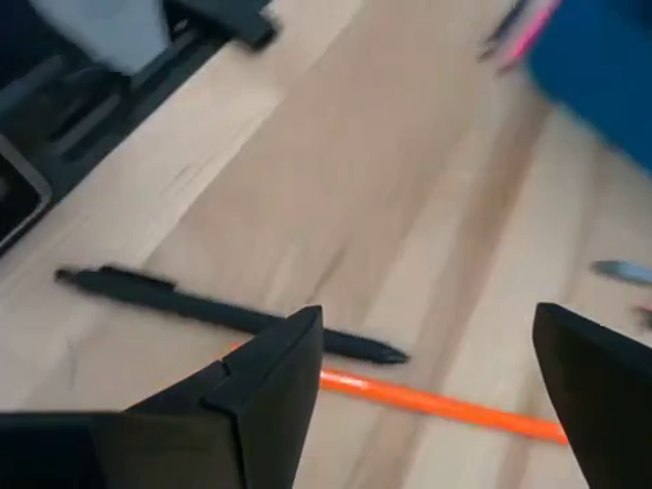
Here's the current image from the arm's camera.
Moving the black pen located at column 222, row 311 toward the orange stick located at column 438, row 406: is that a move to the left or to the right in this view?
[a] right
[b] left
a
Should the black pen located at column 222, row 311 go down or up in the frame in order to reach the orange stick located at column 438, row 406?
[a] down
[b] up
a
